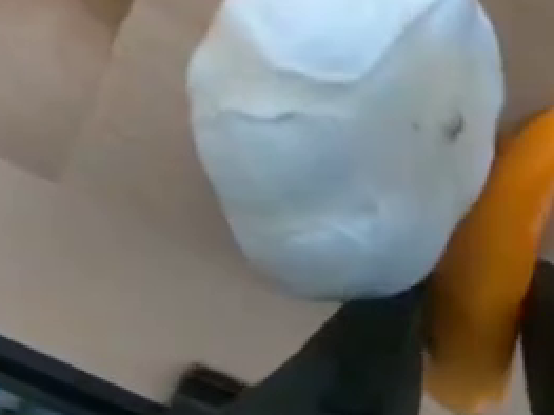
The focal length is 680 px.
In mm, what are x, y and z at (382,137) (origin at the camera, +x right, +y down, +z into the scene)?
(10, -6, 62)

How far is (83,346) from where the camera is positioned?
0.14 meters

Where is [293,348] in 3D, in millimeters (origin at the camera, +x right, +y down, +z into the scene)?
(4, 25, 125)

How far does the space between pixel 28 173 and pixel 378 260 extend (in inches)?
2.63

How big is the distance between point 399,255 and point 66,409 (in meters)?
0.11

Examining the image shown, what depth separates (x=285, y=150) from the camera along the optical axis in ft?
0.20

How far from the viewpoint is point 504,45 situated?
0.08 m

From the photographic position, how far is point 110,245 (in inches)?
4.68

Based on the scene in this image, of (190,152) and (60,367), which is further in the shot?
(60,367)

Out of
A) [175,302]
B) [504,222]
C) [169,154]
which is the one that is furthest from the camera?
[175,302]

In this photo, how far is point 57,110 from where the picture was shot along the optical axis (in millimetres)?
104

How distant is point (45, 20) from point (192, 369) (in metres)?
0.07

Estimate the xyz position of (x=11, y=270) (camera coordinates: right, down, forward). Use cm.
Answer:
(-4.4, 1.0, 12.8)

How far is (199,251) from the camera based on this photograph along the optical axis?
4.55 inches

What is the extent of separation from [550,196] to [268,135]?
0.04 meters

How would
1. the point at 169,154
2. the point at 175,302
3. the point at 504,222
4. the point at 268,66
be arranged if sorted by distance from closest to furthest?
the point at 268,66 < the point at 504,222 < the point at 169,154 < the point at 175,302

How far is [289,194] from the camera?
64 millimetres

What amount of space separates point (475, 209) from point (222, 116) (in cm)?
3.8

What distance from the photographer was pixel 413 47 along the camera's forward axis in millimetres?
61

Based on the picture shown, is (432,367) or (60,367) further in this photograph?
(60,367)

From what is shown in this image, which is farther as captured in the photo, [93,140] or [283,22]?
[93,140]

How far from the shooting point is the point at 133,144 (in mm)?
104
